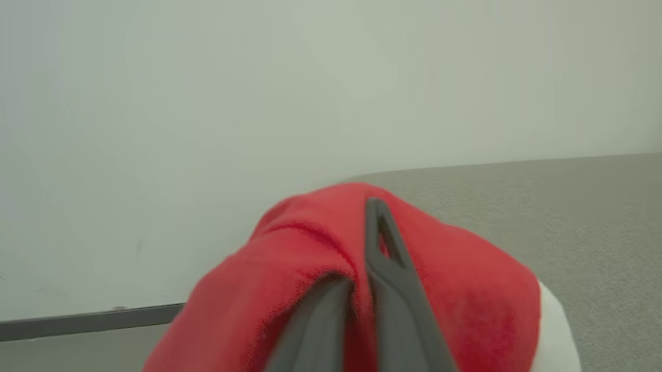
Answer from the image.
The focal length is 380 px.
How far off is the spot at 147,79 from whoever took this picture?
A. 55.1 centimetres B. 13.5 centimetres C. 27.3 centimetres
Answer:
A
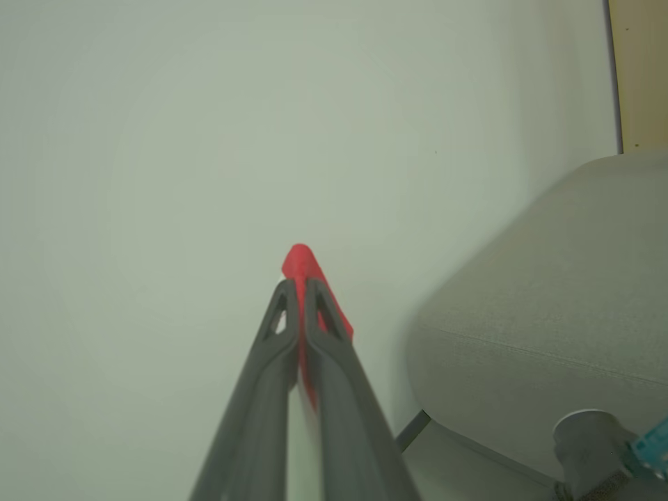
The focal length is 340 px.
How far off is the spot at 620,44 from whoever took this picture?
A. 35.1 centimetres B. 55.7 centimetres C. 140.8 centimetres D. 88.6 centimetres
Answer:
C
